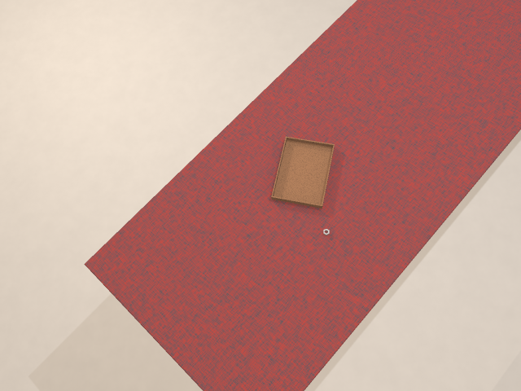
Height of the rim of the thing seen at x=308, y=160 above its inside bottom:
0.5 inches
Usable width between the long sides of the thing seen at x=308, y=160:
4.6 inches
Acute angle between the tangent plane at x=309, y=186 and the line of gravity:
90°
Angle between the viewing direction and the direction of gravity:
23°
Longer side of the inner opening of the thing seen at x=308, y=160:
6.3 inches
